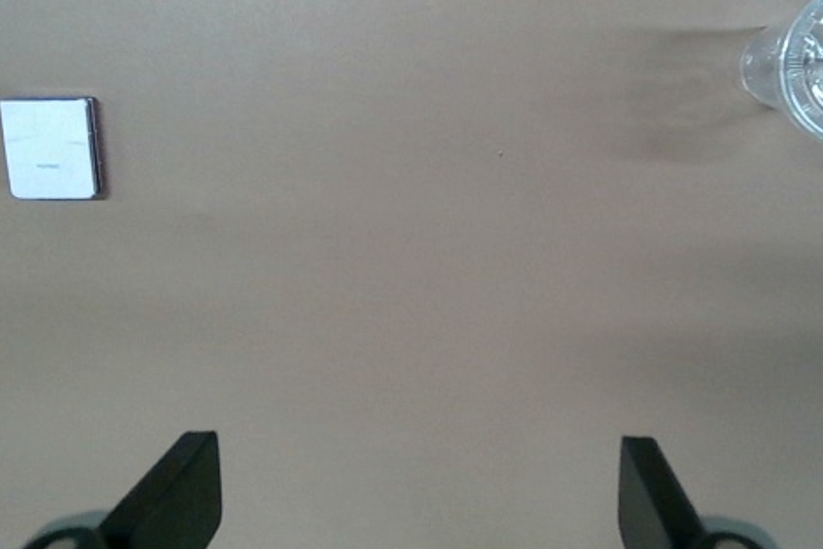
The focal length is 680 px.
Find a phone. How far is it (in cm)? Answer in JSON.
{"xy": [51, 146], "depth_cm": 56.9}
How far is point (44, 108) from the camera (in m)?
0.564
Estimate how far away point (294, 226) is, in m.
0.584
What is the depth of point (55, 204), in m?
0.596
